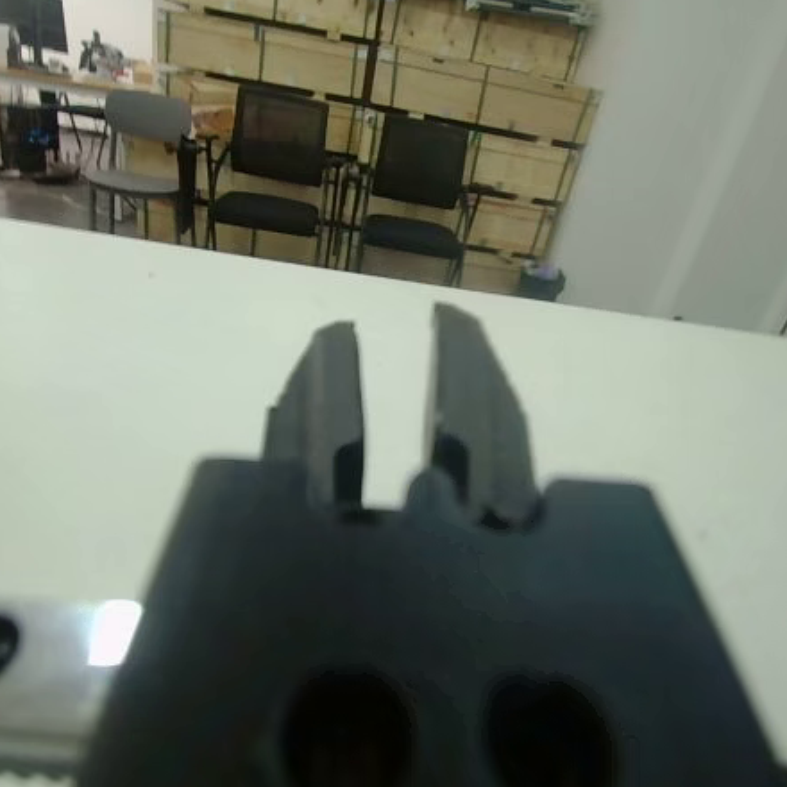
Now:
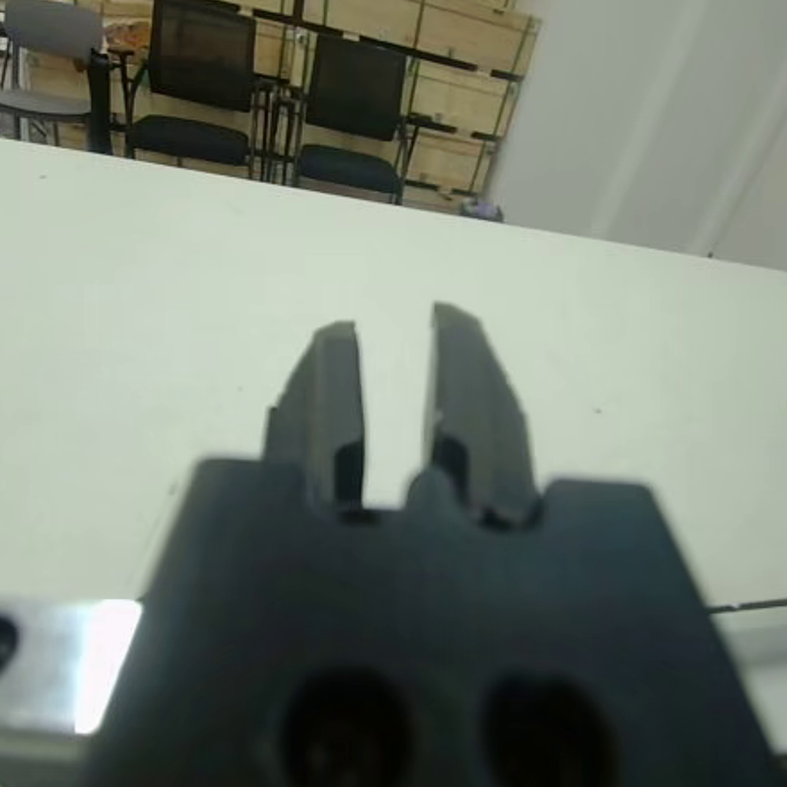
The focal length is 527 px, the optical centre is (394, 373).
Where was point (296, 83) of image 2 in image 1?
[363, 159]
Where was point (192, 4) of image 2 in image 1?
[270, 92]
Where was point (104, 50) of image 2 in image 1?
[192, 136]
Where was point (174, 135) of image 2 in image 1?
[250, 209]
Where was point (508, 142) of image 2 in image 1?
[569, 207]
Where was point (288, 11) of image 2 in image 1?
[358, 94]
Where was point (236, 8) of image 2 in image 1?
[310, 93]
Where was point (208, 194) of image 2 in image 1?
[296, 289]
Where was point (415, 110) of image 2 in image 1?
[477, 179]
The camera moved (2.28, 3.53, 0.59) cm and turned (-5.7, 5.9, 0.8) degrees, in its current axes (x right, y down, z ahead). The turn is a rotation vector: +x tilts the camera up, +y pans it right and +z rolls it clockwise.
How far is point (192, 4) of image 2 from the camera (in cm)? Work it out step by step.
In image 1: (270, 92)
Lens distortion: small
Corrected for the turn = (270, 92) rotated by (5.7, -5.9, -0.8) degrees = (196, 12)
Disparity in y = 12 - 4 = 8 px, too small to triangulate
Depth by eye ≈ 213.7 cm
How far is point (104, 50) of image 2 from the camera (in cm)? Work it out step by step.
In image 1: (192, 136)
Lens distortion: small
Corrected for the turn = (192, 136) rotated by (5.7, -5.9, -0.8) degrees = (110, 60)
Disparity in y = 60 - 50 = 10 px
Pixels from centre = 60 - 373 = -313 px
Depth = (focal length * move down - pixels from centre * move ahead) / disparity = (527 * 3.53 - (-313) * 0.59) / 10 = (1860.31 - (-184.67)) / 10 = 2044.98 / 10 = 204.5 cm
